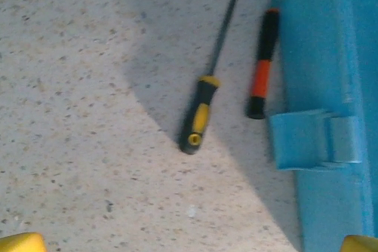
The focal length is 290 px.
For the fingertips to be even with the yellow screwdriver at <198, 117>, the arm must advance 13.4 cm.
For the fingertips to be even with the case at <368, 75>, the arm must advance 23.4 cm.
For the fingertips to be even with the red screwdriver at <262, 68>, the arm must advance 18.0 cm.
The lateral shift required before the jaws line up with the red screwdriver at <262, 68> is 5.9 cm to the right.
